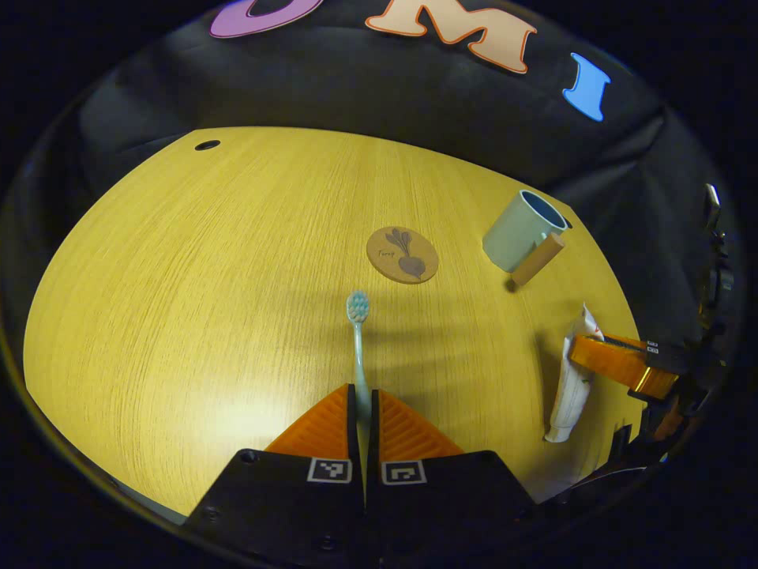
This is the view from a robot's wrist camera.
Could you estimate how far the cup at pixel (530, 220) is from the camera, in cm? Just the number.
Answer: 22.4
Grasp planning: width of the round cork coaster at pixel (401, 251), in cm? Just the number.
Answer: 8.3
